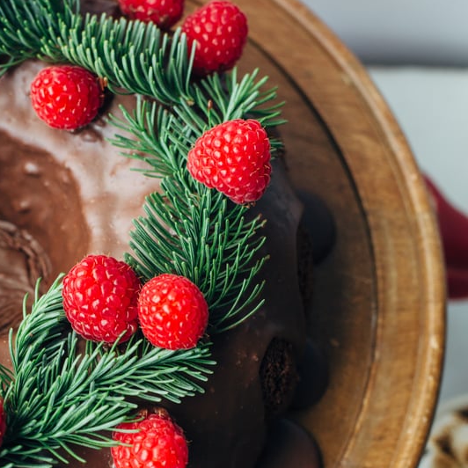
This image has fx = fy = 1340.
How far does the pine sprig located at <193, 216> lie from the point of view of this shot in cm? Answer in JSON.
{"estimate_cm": 35.8}

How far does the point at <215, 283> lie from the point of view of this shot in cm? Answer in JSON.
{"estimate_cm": 36.1}

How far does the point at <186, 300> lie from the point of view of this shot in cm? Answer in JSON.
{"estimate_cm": 33.5}

